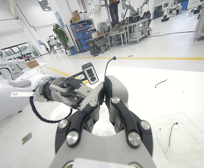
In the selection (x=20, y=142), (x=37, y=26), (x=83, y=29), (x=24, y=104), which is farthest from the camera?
(x=37, y=26)

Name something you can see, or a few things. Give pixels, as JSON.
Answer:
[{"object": "loose tie", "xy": [161, 82]}, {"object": "clear tray", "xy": [190, 125]}, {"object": "black zip tie", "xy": [114, 58]}]

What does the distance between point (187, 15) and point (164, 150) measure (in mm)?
7196

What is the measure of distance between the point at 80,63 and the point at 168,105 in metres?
3.470

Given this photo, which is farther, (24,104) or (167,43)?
(167,43)

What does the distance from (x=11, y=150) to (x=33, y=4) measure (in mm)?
7729

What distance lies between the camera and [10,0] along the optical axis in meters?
4.317

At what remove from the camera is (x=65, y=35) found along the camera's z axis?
15.174ft

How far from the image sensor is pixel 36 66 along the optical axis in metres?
2.388

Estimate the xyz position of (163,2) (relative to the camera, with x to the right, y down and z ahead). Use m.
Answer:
(3.710, -4.936, 4.618)

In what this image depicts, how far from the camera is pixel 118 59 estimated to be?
2649 mm

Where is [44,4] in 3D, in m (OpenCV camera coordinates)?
(-3.788, -5.230, 5.235)

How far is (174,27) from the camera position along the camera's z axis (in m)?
3.600

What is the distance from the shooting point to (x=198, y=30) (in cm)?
202.8

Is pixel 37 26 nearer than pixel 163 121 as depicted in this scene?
No

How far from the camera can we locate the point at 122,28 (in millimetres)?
3461

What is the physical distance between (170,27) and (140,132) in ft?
18.448

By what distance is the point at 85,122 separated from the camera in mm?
75
